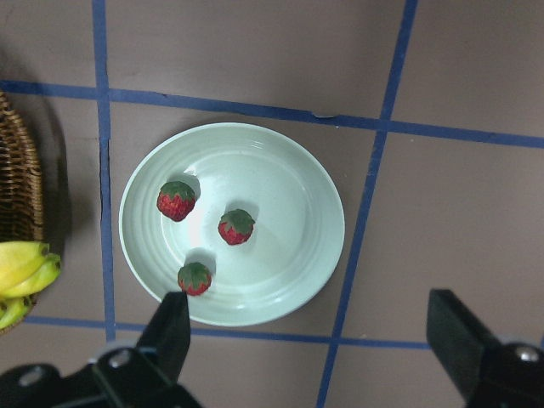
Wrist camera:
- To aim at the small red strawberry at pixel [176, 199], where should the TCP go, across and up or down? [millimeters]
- Left by 100 mm; up by 6 mm
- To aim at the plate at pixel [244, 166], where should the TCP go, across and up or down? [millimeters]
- Left by 46 mm; up by 31 mm
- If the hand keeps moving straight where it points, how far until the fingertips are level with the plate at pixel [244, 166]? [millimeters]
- ~197 mm
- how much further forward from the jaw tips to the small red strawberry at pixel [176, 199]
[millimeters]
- ~172 mm
